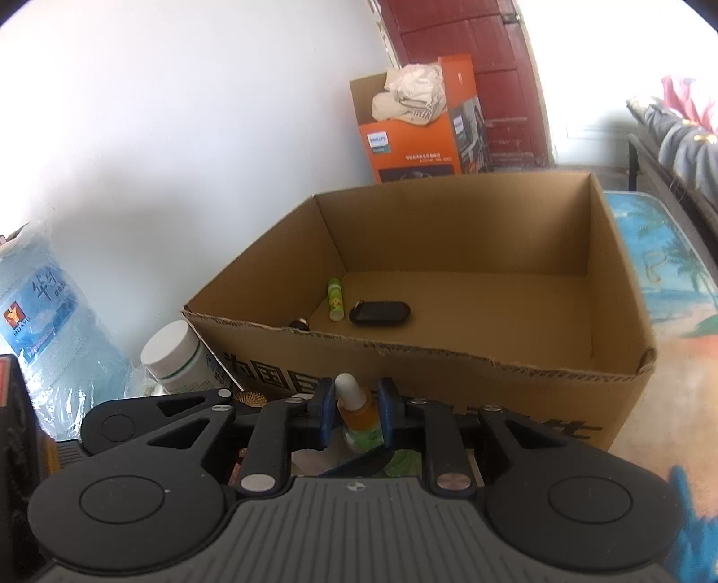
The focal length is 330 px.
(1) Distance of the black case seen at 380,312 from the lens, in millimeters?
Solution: About 329 millimeters from the camera.
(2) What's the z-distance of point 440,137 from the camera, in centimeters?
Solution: That's 110.1 centimeters.
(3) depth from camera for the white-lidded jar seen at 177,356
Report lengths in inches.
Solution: 8.6 inches.
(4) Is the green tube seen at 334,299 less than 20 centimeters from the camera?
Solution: no
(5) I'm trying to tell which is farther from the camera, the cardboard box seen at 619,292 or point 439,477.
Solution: Looks like the cardboard box seen at 619,292.
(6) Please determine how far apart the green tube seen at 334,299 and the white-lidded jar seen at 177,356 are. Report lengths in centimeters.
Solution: 19.0 centimeters or so.
